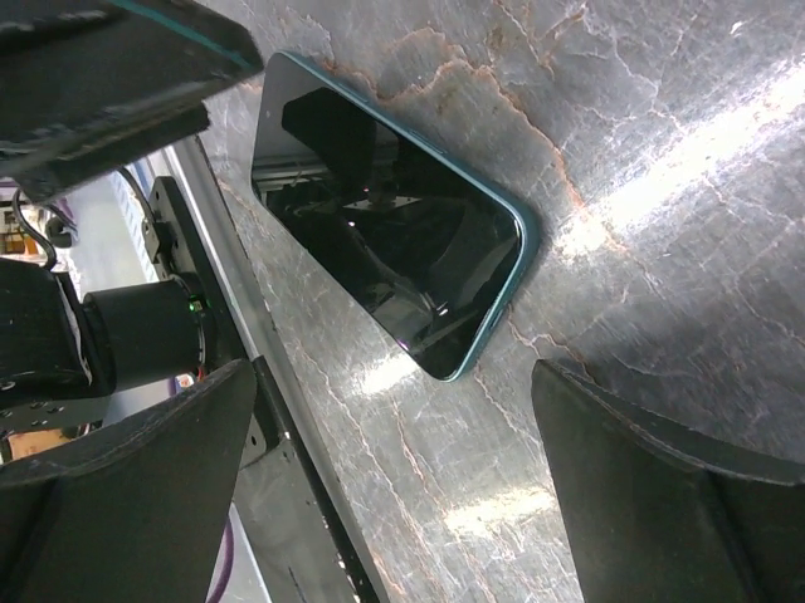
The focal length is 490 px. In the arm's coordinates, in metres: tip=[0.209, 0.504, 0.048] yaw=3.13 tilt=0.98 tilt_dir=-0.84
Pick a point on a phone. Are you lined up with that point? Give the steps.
Phone: at (432, 248)
Going straight down, the gripper lands at: (453, 350)
Error right in the image ≈ -0.008 m
Error up in the image ≈ 0.035 m
Image right, in the arm's axes = (cos(yaw), sin(yaw)) = (cos(3.13), sin(3.13)) = (-1.000, 0.012)
Image up, in the arm's axes = (-sin(yaw), cos(yaw)) = (-0.012, -1.000)
Move = error right · image right + error up · image up = -0.008 · (-1.000, 0.012) + 0.035 · (-0.012, -1.000) = (0.008, -0.035) m
Target = tip + move = (0.209, 0.504) + (0.008, -0.035) = (0.217, 0.469) m
Length of the move = √(0.008² + (-0.035)²) = 0.036 m
Lined up (within 0.02 m)? 0.036 ≥ 0.02, so no
